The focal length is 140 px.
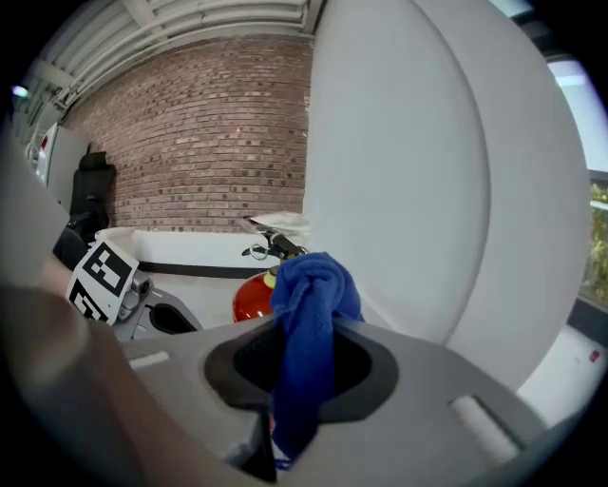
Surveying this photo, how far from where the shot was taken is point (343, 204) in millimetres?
416

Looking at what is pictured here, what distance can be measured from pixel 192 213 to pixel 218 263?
0.438m

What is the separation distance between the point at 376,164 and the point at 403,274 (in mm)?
223

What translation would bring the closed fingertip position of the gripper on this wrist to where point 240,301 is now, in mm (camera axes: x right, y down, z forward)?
(-66, 12, 40)

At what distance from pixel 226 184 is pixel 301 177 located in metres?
0.554

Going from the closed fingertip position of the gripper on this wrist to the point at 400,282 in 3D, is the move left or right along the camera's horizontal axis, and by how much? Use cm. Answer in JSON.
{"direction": "right", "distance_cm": 15.9}

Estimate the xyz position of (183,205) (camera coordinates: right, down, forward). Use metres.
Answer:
(-0.930, -0.287, 0.885)

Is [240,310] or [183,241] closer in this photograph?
[240,310]

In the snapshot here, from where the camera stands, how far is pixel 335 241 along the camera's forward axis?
1.539ft

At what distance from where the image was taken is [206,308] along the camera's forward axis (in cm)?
64.1

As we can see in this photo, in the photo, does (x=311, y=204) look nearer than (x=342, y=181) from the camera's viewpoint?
No

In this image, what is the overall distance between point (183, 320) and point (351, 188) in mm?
454

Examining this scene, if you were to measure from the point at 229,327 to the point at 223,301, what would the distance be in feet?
2.749

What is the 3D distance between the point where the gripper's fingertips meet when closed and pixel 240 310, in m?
0.075

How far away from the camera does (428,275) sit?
0.153m

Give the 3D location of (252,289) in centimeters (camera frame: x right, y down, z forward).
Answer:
(-6.2, 5.3, 15.6)

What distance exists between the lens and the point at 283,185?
1.003m

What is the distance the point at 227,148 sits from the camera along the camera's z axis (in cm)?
86.4

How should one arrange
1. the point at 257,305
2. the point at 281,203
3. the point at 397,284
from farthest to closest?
1. the point at 281,203
2. the point at 397,284
3. the point at 257,305

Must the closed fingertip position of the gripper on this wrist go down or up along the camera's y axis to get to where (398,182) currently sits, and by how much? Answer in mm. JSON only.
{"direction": "up", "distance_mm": 156}

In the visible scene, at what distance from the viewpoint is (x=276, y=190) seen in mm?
1002

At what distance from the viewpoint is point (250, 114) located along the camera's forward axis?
83.2 centimetres

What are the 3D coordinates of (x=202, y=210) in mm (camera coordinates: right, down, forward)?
(-767, -245, 924)

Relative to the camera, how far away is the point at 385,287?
0.236m

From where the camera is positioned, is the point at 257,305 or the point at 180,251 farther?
the point at 180,251

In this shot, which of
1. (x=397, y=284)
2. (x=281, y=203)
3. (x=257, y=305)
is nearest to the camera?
(x=257, y=305)

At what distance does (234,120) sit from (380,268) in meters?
1.321
